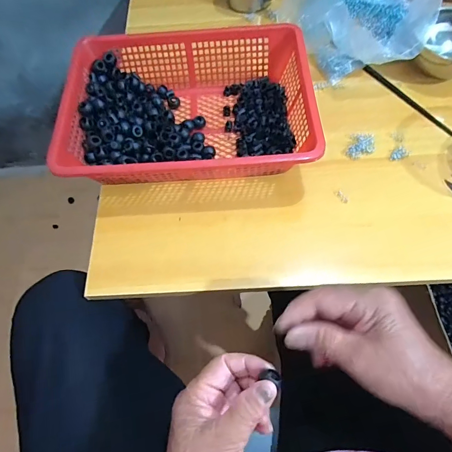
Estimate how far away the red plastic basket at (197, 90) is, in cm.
45.6
